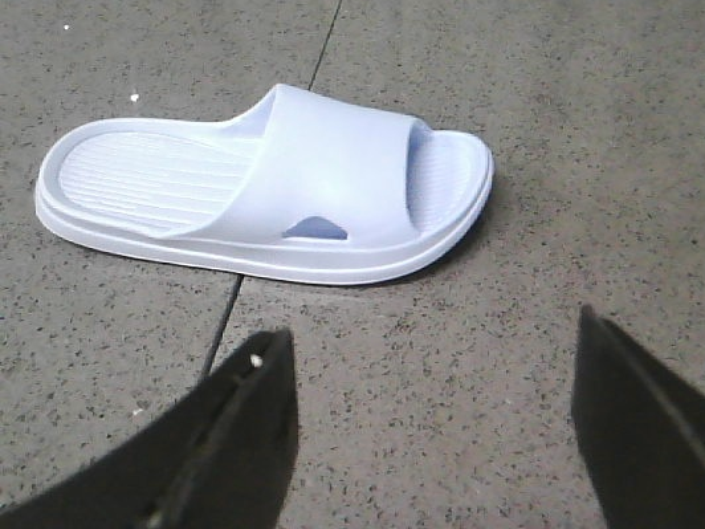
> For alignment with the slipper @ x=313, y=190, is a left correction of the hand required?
Yes
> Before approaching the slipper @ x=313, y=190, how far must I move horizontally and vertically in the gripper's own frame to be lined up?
5.6 cm to the left, then 3.7 cm down
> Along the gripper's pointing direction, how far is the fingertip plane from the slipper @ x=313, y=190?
~19.8 cm
